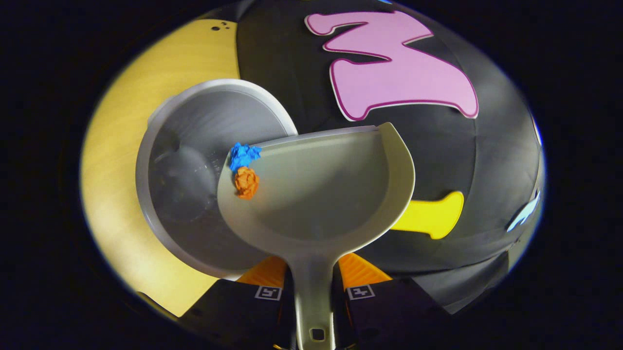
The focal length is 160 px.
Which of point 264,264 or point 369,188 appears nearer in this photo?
point 264,264

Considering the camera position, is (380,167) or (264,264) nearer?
(264,264)

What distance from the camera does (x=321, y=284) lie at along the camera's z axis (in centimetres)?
8.3

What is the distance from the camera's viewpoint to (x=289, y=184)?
175 millimetres

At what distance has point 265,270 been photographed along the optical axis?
0.092 m

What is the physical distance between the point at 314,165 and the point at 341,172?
0.105 ft

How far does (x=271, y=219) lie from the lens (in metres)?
0.158

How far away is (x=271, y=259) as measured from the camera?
11.0 cm

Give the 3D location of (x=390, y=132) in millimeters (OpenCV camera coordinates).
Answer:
(92, -62, 160)

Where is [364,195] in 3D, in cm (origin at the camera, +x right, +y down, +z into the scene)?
(5.5, 1.9, 15.6)

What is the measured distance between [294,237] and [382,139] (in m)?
0.164

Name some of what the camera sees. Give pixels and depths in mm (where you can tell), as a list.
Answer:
- garbage bin [194, 160]
- dustpan [321, 194]: 166 mm

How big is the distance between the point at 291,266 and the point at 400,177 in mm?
134

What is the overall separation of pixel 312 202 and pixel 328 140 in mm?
87

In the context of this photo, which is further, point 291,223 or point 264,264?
point 291,223

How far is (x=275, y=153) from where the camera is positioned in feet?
0.628

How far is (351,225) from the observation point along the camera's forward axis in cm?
14.4

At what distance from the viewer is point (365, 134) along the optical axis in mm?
180
